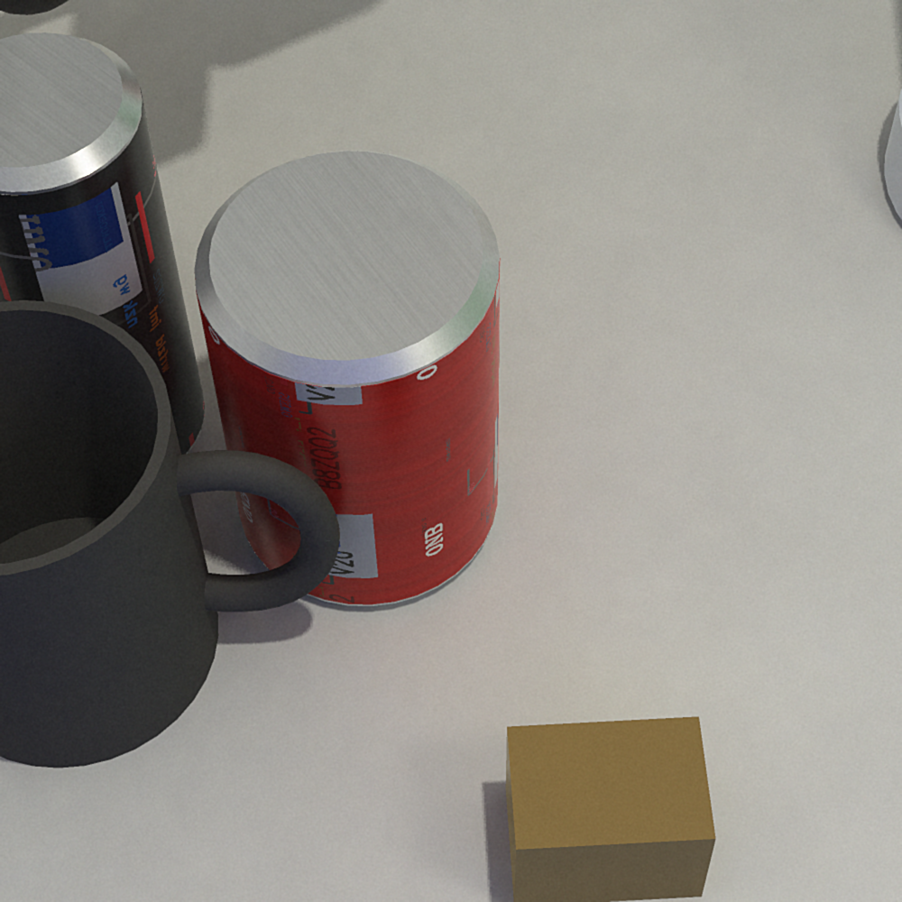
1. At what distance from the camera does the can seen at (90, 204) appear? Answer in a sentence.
The distance from the camera to the can seen at (90, 204) is 458 mm.
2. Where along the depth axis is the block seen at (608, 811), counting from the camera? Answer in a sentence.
The block seen at (608, 811) is at a depth of 458 mm.
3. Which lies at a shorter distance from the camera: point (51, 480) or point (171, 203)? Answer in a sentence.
In this photo, of point (51, 480) and point (171, 203), the one closer to the camera is point (51, 480).
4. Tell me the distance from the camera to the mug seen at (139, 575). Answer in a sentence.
From the look of it, the mug seen at (139, 575) is 454 mm from the camera.
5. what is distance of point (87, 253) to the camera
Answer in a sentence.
The camera depth at point (87, 253) is 470 mm.
